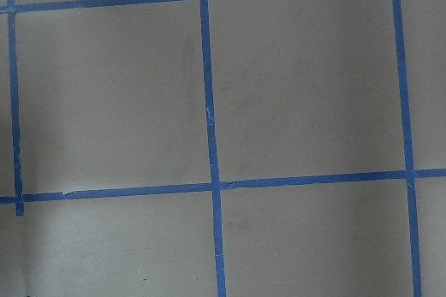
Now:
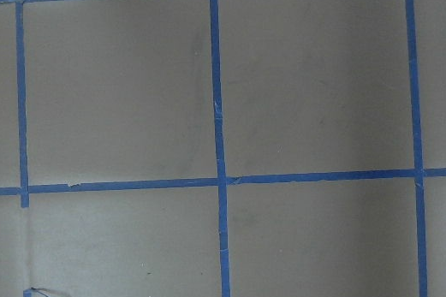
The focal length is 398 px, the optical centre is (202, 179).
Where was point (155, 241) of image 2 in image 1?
[150, 247]
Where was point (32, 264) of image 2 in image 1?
[28, 273]
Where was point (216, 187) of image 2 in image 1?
[209, 193]
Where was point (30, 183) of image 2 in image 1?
[24, 192]
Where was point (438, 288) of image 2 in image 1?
[432, 289]
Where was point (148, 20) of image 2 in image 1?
[139, 28]
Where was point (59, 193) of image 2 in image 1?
[53, 202]
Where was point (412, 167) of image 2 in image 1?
[403, 168]
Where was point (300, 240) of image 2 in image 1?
[295, 244]
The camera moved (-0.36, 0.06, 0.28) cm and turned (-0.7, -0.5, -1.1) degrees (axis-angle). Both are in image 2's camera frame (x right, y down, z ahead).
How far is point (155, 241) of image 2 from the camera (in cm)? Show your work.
In image 1: (150, 247)
Lens distortion: small
With the camera's turn undone = (150, 247) rotated by (0.7, 0.5, 1.1) degrees = (152, 241)
Shift in x = 152 - 155 = -3 px, too small to triangulate
Estimated depth ≈ 49.2 cm
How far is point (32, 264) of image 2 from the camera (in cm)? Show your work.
In image 1: (28, 273)
Lens distortion: small
With the camera's turn undone = (28, 273) rotated by (0.7, 0.5, 1.1) degrees = (31, 264)
Shift in x = 31 - 32 = -1 px, too small to triangulate
Estimated depth ≈ 49.7 cm
